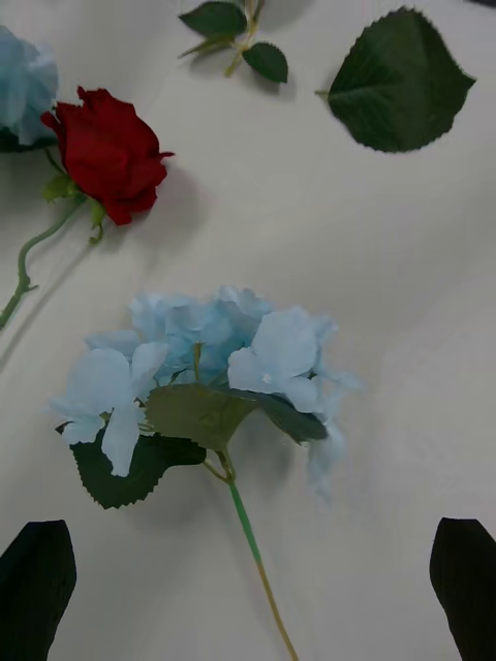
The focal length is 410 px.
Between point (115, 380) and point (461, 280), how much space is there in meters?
0.233

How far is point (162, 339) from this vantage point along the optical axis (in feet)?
0.691

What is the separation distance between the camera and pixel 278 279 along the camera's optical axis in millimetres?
289

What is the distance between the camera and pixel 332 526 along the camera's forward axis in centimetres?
25.6

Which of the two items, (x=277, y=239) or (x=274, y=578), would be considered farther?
(x=277, y=239)

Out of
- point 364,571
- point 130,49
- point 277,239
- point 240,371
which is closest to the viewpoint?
point 240,371

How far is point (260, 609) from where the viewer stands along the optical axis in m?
0.251

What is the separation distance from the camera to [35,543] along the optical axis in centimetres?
8.4

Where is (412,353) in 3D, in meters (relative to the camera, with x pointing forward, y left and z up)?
(0.270, -0.113, -0.015)

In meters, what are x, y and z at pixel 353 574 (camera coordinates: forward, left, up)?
(0.249, -0.069, -0.151)

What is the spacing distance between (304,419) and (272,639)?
161 mm

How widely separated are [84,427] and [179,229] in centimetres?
16.2

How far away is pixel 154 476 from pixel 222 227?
7.00 inches

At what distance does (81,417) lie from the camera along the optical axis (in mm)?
201

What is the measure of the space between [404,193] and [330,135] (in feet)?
0.235

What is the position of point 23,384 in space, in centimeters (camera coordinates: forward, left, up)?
(29.4, 16.0, -3.9)

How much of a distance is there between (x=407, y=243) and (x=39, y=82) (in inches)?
10.61

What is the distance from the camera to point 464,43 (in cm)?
30.8

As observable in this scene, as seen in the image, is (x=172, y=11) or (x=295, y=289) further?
(x=172, y=11)

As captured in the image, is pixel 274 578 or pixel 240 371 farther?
pixel 274 578

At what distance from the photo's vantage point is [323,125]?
307 mm

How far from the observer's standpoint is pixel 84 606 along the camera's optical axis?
262mm

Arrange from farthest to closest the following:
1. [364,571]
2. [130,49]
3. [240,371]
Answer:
1. [130,49]
2. [364,571]
3. [240,371]
